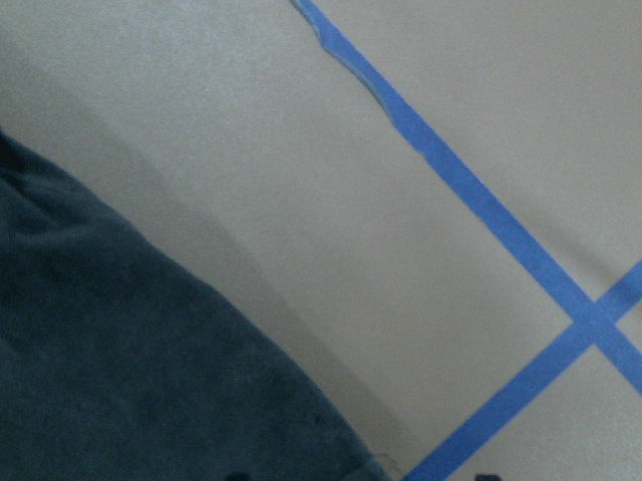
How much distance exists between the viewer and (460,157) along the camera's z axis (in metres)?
0.17

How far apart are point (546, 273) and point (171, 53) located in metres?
0.16

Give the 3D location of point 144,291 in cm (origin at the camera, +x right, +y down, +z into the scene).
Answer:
(-6.0, 1.8, 15.8)

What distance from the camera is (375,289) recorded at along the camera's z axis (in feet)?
0.55

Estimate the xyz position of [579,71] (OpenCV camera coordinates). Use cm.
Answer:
(9.7, -6.3, 17.5)

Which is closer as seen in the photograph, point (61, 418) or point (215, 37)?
point (61, 418)

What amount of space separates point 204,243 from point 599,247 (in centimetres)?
14.5

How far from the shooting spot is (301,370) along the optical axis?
0.16 metres

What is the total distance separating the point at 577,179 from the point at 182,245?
0.15 meters

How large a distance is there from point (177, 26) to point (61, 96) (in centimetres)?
5.3

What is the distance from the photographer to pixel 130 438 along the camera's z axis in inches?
6.21

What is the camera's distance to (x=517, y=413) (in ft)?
0.53

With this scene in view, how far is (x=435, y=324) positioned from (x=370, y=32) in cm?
11.3

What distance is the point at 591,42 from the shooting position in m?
0.18

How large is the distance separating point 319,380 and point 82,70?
0.15 m

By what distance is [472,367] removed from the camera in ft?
0.54

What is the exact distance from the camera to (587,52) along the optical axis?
6.92 inches

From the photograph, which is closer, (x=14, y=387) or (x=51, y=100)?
(x=14, y=387)

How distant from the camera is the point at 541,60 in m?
0.18

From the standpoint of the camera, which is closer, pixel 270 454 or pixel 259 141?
pixel 270 454

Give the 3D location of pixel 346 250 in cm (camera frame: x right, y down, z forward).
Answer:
(0.9, 0.4, 17.1)
